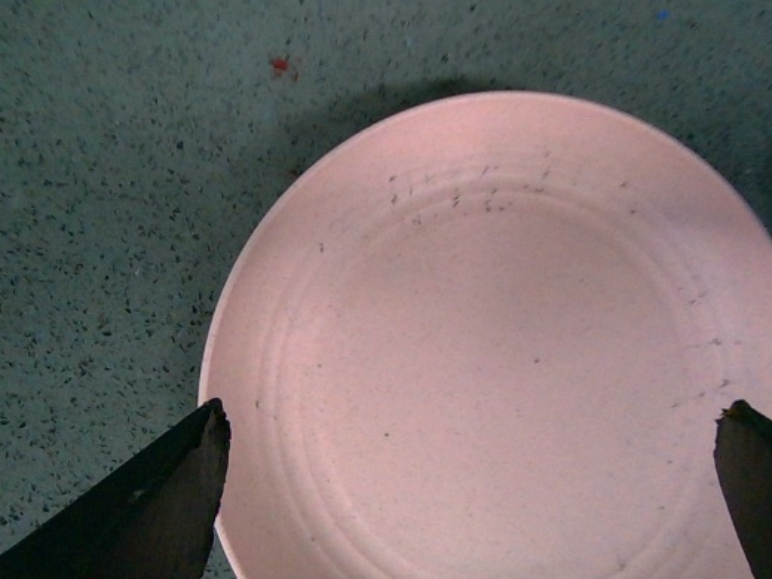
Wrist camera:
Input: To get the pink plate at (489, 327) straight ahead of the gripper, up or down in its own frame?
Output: Down.
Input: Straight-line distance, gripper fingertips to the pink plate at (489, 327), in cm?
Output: Approximately 13.3 centimetres.
